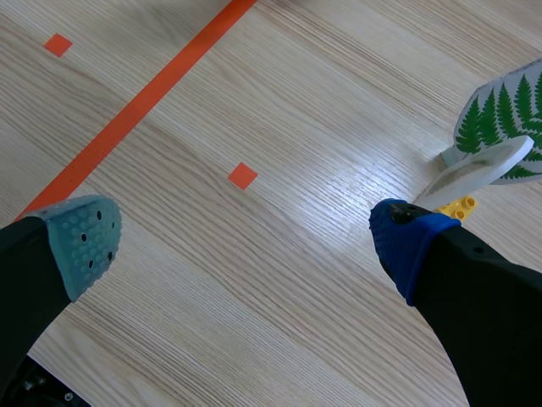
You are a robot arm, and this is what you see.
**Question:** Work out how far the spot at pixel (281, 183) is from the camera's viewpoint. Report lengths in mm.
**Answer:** 299 mm.

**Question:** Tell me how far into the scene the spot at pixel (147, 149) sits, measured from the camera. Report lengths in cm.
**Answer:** 29.5 cm.

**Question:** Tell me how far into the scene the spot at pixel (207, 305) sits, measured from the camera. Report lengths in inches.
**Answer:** 10.5 in.

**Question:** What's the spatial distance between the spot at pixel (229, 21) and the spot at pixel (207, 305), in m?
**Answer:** 0.279 m.

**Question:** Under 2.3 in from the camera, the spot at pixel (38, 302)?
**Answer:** No.

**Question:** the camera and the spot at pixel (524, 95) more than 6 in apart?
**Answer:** Yes.

